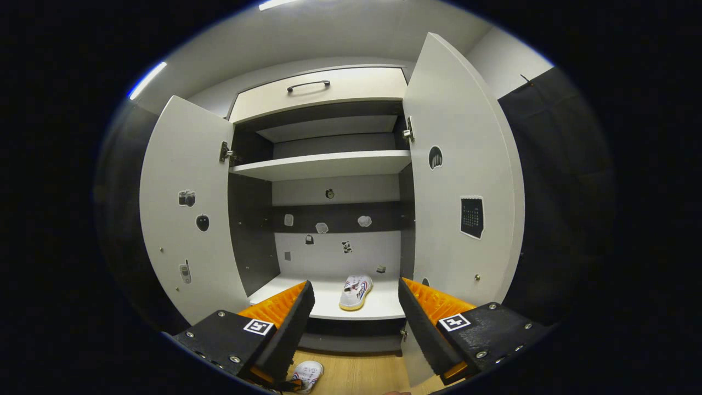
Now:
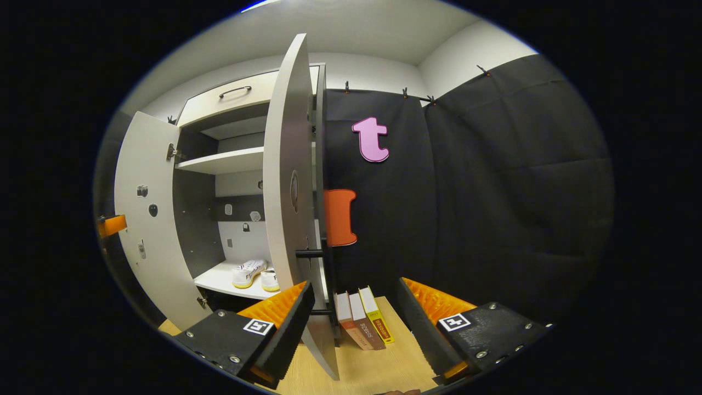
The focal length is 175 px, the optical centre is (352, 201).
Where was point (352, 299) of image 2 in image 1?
hidden
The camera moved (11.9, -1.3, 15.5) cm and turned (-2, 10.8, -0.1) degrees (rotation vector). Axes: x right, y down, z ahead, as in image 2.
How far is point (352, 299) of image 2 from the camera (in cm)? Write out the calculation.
In image 1: hidden, so can't triangulate
Depth by eye ≈ 48.8 cm
